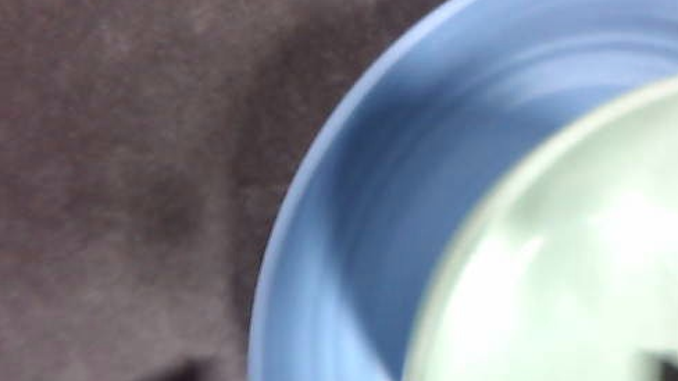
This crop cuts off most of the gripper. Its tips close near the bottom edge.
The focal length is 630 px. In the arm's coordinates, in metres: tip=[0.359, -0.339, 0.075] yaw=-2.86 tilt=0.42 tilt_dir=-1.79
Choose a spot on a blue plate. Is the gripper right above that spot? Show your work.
Blue plate: at (589, 22)
Going straight down, the gripper lands at: (427, 361)
Error right in the picture ≈ 0.046 m
Error up in the picture ≈ 0.079 m
Picture right, in the arm's axes = (cos(yaw), sin(yaw)) = (cos(-2.86), sin(-2.86)) = (-0.961, -0.278)
Picture up, in the arm's axes = (-sin(yaw), cos(yaw)) = (0.278, -0.961)
Move = error right × picture right + error up × picture up = 0.046 × (-0.961, -0.278) + 0.079 × (0.278, -0.961) = (-0.022, -0.089) m
New position = tip + move = (0.359, -0.339) + (-0.022, -0.089) = (0.337, -0.428) m
Length of the move = √((-0.022)² + (-0.089)²) = 0.092 m
Lined up (within 0.02 m)? 0.092 ≥ 0.02, so no
